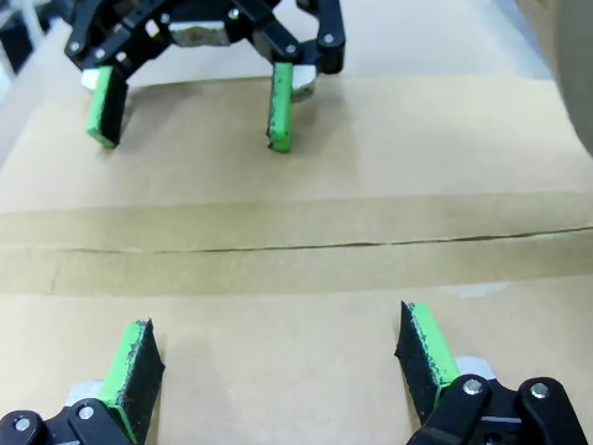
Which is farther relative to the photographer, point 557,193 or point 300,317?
point 557,193

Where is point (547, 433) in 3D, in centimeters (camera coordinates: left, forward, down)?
(-5.4, 7.8, 4.4)

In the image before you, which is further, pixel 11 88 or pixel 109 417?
pixel 11 88

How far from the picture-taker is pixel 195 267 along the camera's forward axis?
0.578ft

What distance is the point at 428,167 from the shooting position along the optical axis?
209 mm

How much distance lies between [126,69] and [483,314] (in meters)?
0.214

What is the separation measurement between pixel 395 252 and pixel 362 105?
0.315 feet

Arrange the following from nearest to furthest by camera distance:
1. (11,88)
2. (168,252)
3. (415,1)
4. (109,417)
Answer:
(109,417), (168,252), (11,88), (415,1)

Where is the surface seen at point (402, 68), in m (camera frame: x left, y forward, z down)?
(-0.112, 0.444, -0.160)

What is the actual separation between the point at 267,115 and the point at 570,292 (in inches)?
6.75

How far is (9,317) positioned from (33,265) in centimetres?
2.7

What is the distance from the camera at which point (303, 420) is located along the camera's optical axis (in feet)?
0.443

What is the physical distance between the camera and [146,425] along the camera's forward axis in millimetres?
122

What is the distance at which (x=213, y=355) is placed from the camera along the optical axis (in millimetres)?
152

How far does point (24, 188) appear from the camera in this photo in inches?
8.07

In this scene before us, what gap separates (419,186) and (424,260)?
4.1 centimetres

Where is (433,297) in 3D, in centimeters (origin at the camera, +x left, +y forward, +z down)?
(-5.2, 16.5, 2.8)

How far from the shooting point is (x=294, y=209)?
19.5cm

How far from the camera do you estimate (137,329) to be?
128 mm

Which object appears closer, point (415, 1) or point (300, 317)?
point (300, 317)

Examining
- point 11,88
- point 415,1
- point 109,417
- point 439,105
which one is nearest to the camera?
point 109,417

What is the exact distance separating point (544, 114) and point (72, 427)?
27.0cm

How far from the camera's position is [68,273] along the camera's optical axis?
173 millimetres
